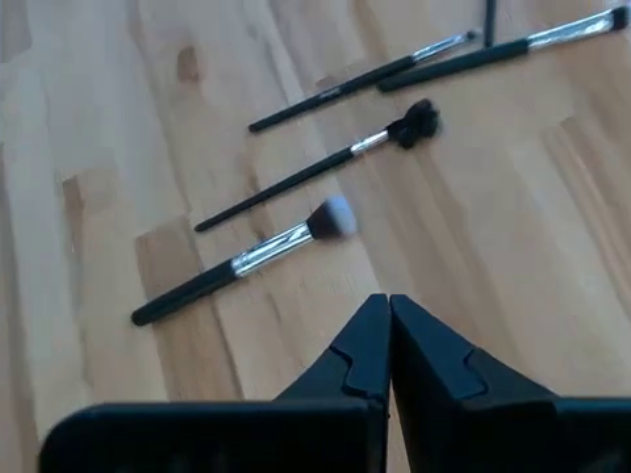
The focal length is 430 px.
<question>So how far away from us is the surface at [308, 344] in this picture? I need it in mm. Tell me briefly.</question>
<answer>Relative to the camera, the surface at [308, 344] sits at a depth of 218 millimeters.</answer>
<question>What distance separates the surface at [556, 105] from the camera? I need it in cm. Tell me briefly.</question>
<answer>The z-distance from the camera to the surface at [556, 105] is 20.4 centimeters.</answer>
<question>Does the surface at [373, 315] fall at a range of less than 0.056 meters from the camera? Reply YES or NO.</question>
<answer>NO</answer>
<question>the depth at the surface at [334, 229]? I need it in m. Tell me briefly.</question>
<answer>The surface at [334, 229] sits 0.226 meters from the camera.</answer>
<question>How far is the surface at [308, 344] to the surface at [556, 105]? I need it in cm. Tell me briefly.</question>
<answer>From the surface at [308, 344] to the surface at [556, 105] it is 17.4 centimeters.</answer>
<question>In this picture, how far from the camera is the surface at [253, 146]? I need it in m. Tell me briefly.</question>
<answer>The range from the camera to the surface at [253, 146] is 0.256 meters.</answer>
